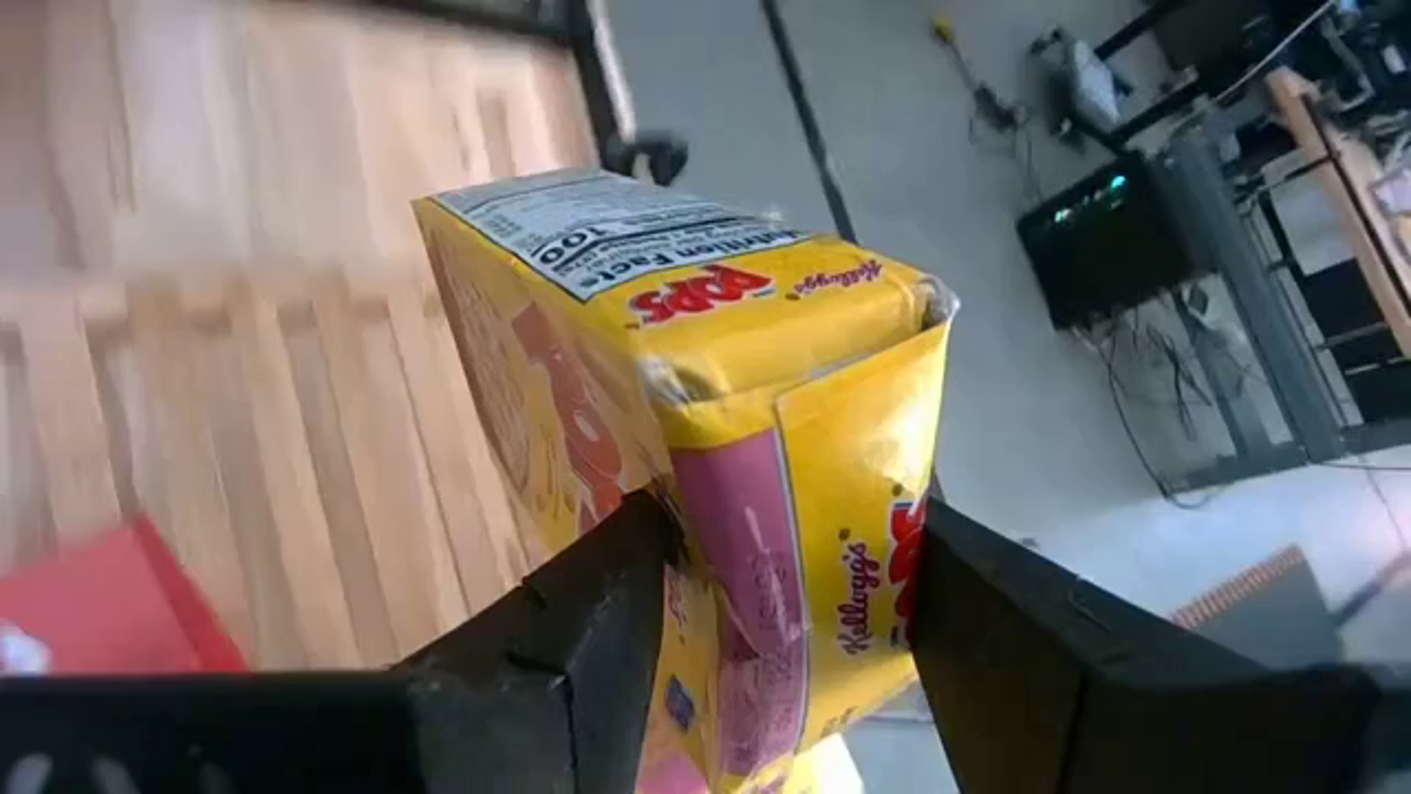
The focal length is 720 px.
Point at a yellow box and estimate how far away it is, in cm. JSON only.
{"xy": [702, 351], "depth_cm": 7.5}
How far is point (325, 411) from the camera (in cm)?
26.5
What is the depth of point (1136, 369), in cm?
277.6
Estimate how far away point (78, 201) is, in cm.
38.6
